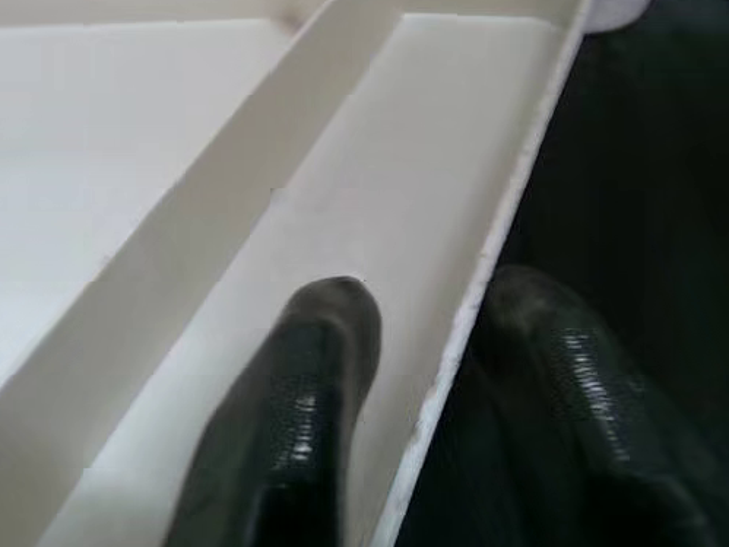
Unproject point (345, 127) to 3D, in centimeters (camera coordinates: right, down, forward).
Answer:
(-0.6, -4.6, 18.5)

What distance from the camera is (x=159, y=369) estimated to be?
0.445 feet

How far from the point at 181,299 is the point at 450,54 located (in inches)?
5.10

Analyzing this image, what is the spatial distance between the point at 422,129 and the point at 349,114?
0.080 feet

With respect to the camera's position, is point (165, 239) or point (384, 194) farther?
point (384, 194)

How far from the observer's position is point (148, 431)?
4.97 inches

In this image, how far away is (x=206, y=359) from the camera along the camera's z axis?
136 mm

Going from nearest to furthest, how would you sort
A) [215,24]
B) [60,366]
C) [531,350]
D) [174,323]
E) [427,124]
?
[531,350]
[60,366]
[174,323]
[427,124]
[215,24]

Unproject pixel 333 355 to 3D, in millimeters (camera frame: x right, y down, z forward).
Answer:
(-4, 10, 73)

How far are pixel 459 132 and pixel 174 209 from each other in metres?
0.09

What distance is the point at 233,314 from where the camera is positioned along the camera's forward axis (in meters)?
0.14

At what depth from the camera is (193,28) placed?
244mm

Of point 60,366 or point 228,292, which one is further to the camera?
point 228,292

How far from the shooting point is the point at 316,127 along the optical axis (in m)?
0.18

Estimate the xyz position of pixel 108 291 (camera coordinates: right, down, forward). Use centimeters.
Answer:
(-4.7, 0.3, 11.0)

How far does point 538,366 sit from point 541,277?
2.2 cm

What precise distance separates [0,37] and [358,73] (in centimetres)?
17.4

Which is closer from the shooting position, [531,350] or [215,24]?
[531,350]

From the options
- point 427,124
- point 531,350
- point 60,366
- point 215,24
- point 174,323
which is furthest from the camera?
point 215,24

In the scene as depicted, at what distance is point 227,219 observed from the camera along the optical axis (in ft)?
0.47

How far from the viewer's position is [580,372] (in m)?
0.07

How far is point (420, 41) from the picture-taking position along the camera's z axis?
211 mm
